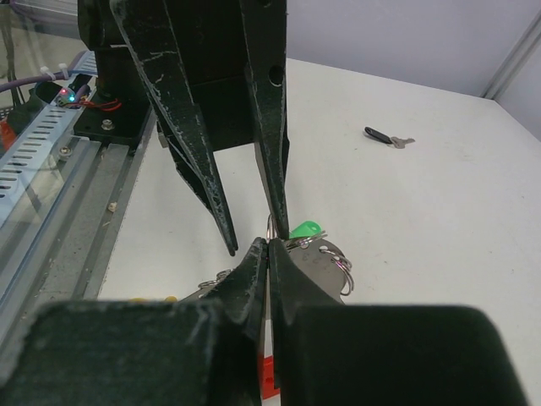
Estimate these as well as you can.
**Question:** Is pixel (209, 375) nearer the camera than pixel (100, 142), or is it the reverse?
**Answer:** Pixel (209, 375).

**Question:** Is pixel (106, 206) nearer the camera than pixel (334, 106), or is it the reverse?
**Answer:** Pixel (106, 206).

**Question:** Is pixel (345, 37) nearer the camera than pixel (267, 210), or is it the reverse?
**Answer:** Pixel (267, 210).

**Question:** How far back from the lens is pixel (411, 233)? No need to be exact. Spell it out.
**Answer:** Thirty-seven centimetres.

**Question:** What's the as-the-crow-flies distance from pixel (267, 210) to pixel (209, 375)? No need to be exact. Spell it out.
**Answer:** Thirty-one centimetres.

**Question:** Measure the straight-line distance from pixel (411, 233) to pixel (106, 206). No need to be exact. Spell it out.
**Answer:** Thirty-two centimetres.

